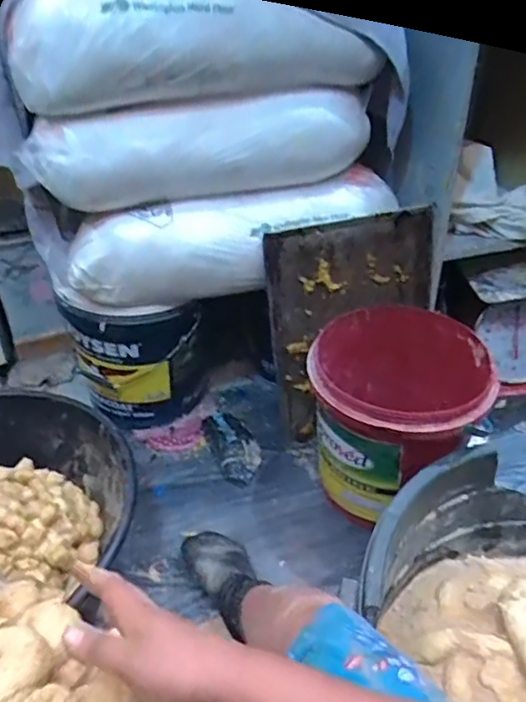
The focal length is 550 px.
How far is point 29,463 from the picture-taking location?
1.04m

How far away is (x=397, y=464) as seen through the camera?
0.84 metres

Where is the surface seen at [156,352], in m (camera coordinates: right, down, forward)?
(-0.203, 0.002, 1.050)

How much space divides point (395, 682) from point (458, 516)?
1.623ft

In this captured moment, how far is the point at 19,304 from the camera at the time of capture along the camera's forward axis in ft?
4.18

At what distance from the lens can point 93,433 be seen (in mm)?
1033

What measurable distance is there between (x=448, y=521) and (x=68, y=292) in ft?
2.42

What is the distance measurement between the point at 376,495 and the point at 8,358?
948mm

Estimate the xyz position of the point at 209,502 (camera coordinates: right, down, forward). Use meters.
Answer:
(-0.101, 0.285, 1.036)

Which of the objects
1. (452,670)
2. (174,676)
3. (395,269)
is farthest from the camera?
(395,269)

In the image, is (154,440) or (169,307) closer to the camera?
(169,307)

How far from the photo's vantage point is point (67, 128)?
800mm

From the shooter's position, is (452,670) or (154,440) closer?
(452,670)

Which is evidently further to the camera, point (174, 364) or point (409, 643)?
point (174, 364)

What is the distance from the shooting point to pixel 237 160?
940 mm

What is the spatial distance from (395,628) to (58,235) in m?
0.85

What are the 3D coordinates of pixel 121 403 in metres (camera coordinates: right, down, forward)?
(-0.292, 0.108, 1.134)

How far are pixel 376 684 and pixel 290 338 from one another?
688mm

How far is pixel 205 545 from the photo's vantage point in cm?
92.7

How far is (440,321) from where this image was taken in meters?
0.92

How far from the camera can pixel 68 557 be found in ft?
2.90

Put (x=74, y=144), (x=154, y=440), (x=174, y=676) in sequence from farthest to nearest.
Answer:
(x=154, y=440), (x=74, y=144), (x=174, y=676)

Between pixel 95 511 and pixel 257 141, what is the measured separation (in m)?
0.69
